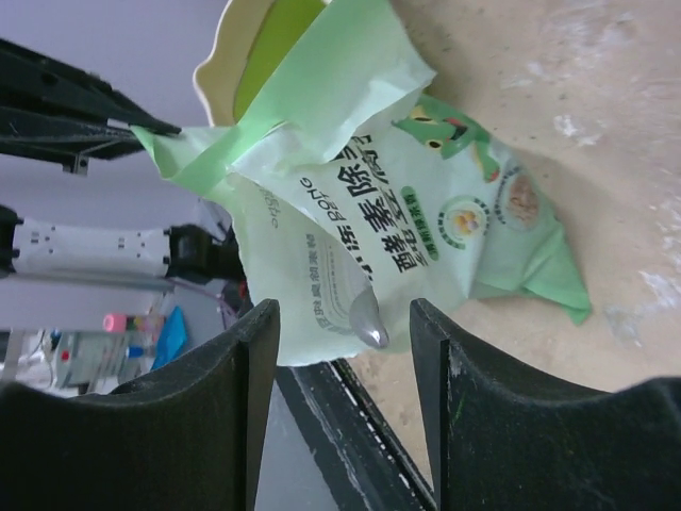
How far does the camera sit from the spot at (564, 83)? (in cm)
The spot at (564, 83) sits about 37.2 centimetres away.
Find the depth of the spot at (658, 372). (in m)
Around 0.296 metres.
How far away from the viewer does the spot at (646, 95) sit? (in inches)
Around 12.7 inches.
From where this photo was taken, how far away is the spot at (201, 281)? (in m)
0.701 metres from the camera.
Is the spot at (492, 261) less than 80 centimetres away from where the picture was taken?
Yes.
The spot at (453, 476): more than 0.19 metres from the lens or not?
No.
